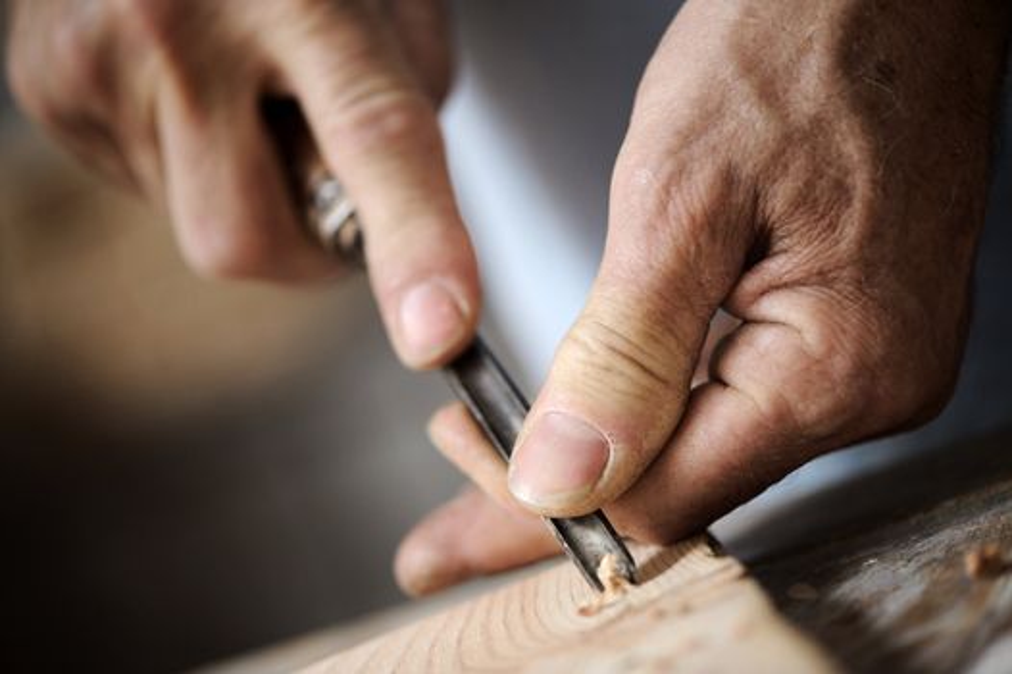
I need to know: is the wood shaving near column 608, row 586 over 140mm from the camera? (Y/N)

Y

Of the chisel and the spot at column 68, row 62, which has the smaller depth?

That's the chisel.

Using depth, how far is the wood shaving near column 608, row 586 from the chisel near column 474, row 389 (millimetres)? No need to be exact.

I get 89mm.

From the camera's point of view, how much farther is the spot at column 601, row 49 than the spot at column 862, row 104 (millimetres)? No need to be exact.

Looks like 185mm.

